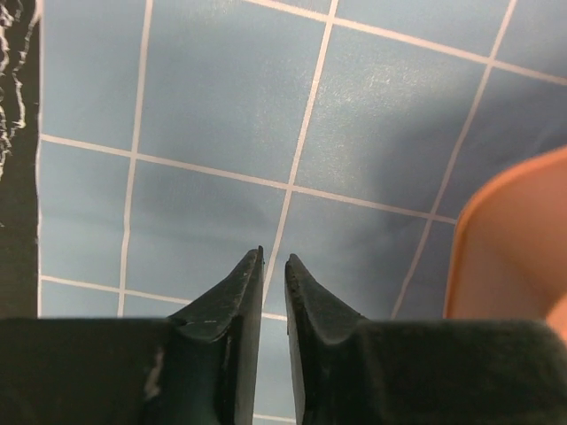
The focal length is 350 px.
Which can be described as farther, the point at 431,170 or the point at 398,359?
the point at 431,170

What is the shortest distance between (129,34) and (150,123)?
0.133 feet

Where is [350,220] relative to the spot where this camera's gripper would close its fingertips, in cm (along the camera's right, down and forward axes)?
(4.2, -1.6, 4.3)

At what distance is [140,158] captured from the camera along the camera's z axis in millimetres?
178

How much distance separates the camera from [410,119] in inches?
6.92

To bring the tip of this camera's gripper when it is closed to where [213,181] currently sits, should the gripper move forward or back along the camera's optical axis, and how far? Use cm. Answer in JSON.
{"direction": "forward", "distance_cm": 3.4}

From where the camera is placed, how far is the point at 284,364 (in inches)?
8.80

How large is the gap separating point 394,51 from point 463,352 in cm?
16.6

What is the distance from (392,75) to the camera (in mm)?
169

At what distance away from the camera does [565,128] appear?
0.180 meters

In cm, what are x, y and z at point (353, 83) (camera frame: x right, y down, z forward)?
(3.8, -6.4, 16.9)

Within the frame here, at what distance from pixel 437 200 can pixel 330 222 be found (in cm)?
6.0

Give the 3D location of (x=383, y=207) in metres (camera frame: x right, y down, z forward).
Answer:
(0.058, -0.004, 0.191)

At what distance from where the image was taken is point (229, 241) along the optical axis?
0.638 ft

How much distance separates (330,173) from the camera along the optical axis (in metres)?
0.184

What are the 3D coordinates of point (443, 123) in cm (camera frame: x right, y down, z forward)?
(8.5, -4.7, 17.7)

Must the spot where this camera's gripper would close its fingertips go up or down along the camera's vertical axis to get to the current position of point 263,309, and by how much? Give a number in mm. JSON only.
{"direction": "down", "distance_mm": 38}

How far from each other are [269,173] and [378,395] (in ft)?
0.518

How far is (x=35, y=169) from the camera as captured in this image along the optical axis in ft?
0.585

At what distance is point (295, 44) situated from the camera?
6.41 inches

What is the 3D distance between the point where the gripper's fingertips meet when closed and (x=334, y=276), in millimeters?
67

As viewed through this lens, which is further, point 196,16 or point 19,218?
point 19,218

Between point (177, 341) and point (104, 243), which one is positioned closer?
point (177, 341)

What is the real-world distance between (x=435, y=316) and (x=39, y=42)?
259mm

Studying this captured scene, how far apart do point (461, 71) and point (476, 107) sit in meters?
0.020

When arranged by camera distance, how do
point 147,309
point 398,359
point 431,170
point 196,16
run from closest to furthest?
point 398,359
point 196,16
point 431,170
point 147,309

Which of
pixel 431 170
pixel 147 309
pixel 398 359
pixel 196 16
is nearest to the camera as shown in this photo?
pixel 398 359
